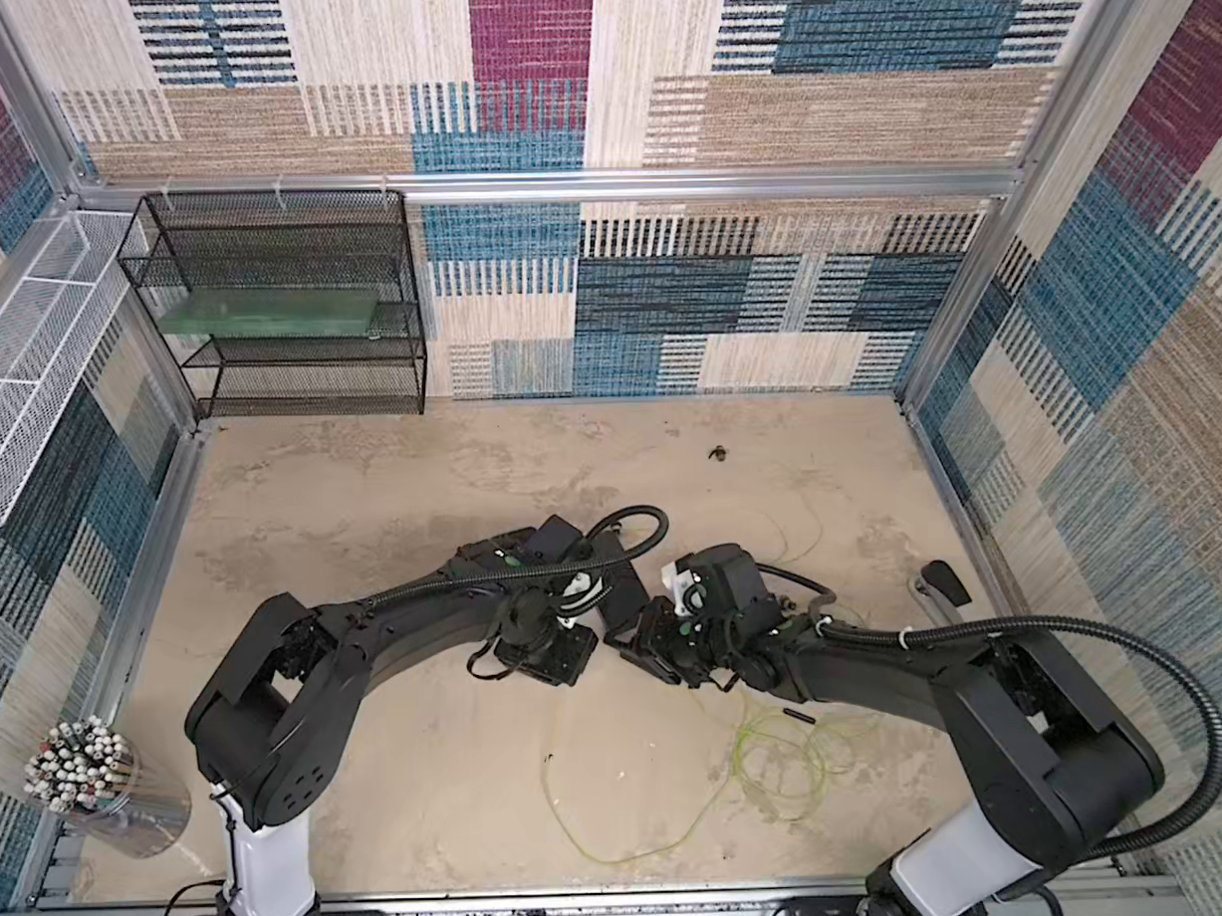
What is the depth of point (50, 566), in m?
0.91
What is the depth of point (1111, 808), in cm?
45.9
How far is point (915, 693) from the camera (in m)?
0.55
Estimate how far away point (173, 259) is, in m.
1.01
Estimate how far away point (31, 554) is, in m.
0.87
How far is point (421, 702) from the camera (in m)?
0.93
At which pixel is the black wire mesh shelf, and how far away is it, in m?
(285, 303), 1.083 m
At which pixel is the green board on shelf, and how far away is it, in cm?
(183, 312), 103.1 cm
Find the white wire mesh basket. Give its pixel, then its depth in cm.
(33, 381), 72.7 cm
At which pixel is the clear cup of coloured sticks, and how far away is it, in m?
(84, 771), 0.683 m
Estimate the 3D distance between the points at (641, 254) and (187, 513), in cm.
76.6
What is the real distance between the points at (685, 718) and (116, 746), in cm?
61.1
